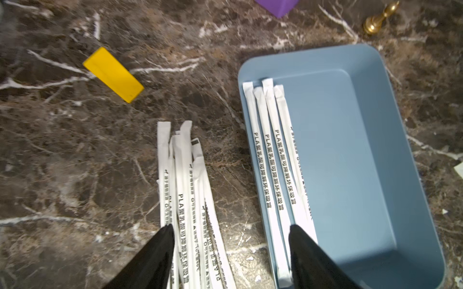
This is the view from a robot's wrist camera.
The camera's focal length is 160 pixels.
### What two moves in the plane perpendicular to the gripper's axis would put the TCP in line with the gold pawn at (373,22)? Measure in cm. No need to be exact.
The sideways and vertical offset from the gripper's axis to the gold pawn at (373,22) is 22 cm to the right and 13 cm up.

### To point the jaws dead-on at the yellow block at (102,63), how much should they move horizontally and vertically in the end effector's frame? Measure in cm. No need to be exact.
Move 14 cm to the left and 8 cm up.

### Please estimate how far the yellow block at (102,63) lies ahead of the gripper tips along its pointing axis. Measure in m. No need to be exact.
About 0.14 m along the axis.

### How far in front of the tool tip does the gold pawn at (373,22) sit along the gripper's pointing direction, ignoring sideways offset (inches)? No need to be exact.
Approx. 9 in.

